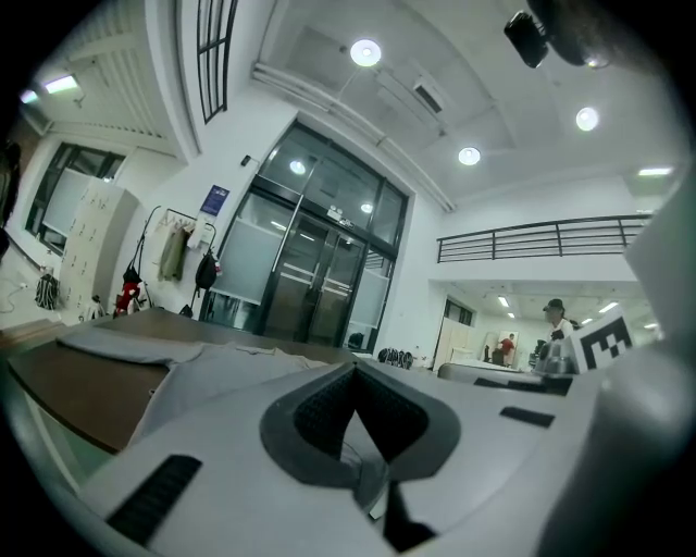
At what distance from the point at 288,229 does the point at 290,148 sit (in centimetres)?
177.2

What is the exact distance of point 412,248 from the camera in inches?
149.09

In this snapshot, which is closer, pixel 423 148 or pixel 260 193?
pixel 260 193

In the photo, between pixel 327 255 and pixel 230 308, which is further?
pixel 327 255

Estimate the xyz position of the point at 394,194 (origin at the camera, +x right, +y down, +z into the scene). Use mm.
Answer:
(1155, -2310, 4004)

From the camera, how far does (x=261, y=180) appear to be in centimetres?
232.8

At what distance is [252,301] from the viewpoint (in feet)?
7.93

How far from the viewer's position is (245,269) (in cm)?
236.9

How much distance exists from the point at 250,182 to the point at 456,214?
509.0cm

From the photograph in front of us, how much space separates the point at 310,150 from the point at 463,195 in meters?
4.25

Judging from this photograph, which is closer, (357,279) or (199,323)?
(199,323)

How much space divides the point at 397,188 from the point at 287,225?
10.078 ft

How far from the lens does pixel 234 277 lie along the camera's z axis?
7.498 feet

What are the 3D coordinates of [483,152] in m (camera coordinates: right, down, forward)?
(2.945, -2.850, 2.486)

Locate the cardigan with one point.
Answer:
(185, 360)

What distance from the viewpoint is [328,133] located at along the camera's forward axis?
2.83 metres

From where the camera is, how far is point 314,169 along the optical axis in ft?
9.55

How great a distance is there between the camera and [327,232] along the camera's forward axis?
3.03 metres
